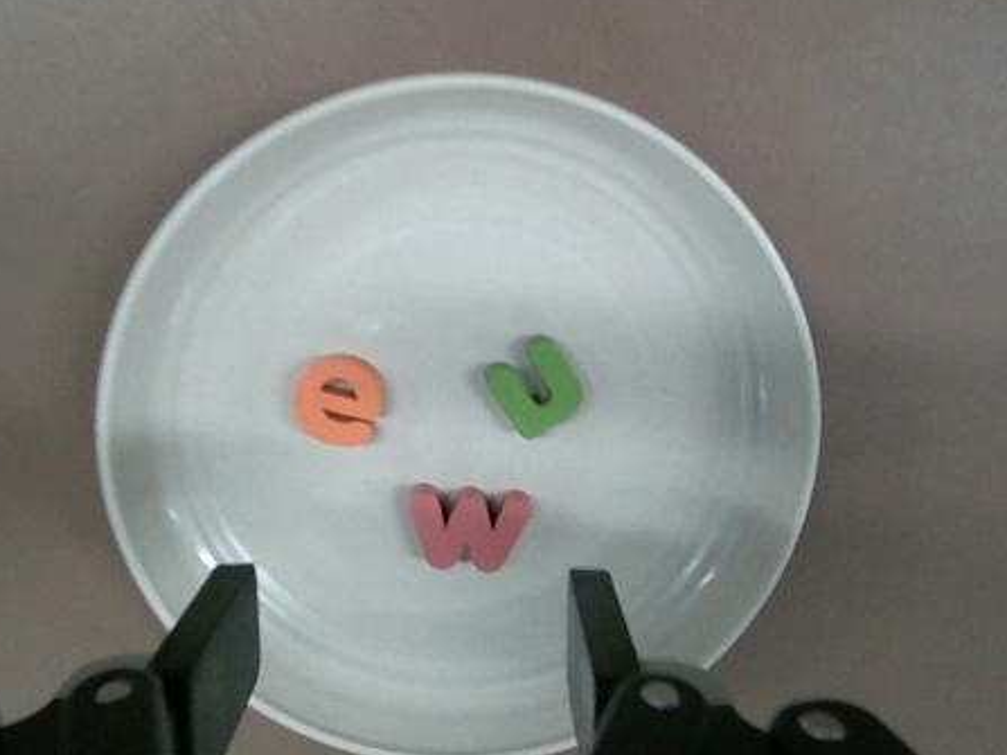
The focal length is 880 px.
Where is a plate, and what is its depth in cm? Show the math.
Position in the image: (420, 226)
Edge pixels: (144, 595), (764, 236)
Span in the image = √((764 − 144)² + (595 − 236)²) = 716 px
Physical span ≈ 19.8 cm
Distance from the camera = focal length × physical span ÷ span in the image = 880 × 19.8 ÷ 716 = 24.3 cm
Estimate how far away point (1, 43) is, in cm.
24.1
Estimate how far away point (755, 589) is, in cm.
25.1
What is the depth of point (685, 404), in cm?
25.8
